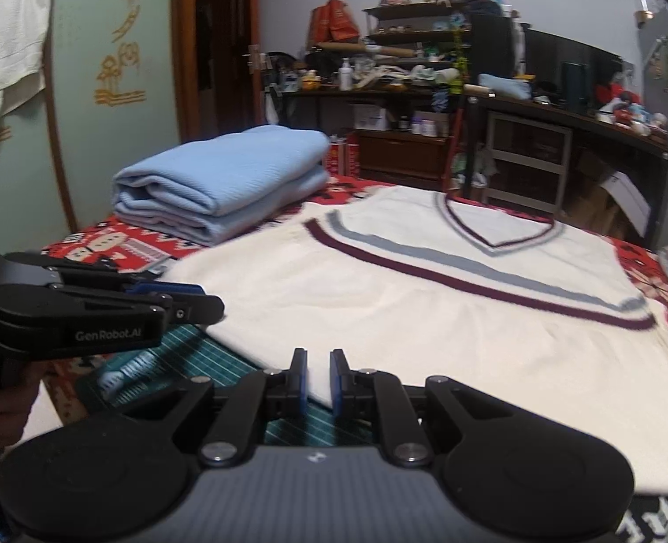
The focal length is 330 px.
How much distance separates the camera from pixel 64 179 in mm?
977

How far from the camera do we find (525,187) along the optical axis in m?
1.456

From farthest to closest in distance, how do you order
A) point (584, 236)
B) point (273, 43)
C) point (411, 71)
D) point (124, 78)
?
1. point (273, 43)
2. point (411, 71)
3. point (124, 78)
4. point (584, 236)

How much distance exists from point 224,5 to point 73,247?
2.623 m

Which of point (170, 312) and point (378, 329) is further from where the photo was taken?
point (378, 329)

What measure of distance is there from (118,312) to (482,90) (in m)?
1.425

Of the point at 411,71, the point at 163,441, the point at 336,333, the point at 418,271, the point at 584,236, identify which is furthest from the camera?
the point at 411,71

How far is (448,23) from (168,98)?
1534 millimetres

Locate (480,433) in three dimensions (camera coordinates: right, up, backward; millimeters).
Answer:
(31, -33, -57)

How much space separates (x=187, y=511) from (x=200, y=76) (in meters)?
3.123

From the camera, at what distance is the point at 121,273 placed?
0.173 meters

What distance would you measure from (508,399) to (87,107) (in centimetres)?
158.3

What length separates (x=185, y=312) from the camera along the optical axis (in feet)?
0.575

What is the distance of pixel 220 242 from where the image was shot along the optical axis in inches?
12.64

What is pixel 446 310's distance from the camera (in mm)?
211

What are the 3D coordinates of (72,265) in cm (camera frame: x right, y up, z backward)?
(-16.2, 0.4, -15.6)

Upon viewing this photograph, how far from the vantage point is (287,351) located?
180mm

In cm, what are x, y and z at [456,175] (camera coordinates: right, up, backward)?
(58.0, 45.3, -142.2)

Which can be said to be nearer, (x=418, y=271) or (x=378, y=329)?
(x=378, y=329)

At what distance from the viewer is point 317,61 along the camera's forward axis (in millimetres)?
1676

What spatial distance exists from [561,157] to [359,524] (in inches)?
70.75

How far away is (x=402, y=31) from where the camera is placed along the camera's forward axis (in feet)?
4.850

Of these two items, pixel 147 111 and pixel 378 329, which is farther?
pixel 147 111
